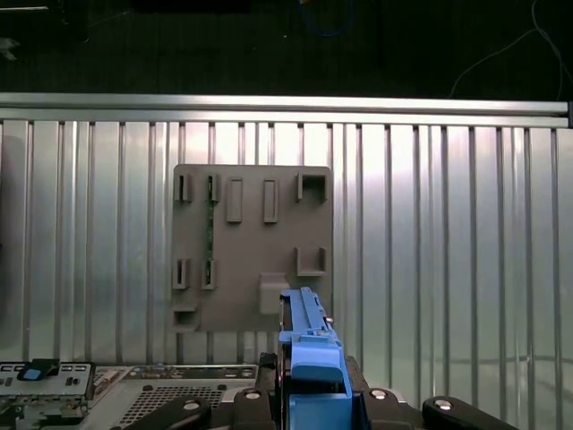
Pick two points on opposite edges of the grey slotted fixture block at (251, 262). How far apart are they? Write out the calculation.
Real size ≈ 21.3 cm
Edge pixels: (251, 329), (253, 166)
Size in pixels = √((253 − 251)² + (329 − 166)²) = 163 px
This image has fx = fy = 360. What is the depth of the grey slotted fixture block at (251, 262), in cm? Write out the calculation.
Depth = focal length × real size / size in pixels = 360 × 21.3 / 163 = 47.0 cm
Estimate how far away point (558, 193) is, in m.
0.495
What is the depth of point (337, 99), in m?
0.481
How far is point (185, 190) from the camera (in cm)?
44.1
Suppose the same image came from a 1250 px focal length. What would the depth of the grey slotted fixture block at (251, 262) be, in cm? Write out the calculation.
Depth = focal length × real size / size in pixels = 1250 × 21.3 / 163 = 163.3 cm
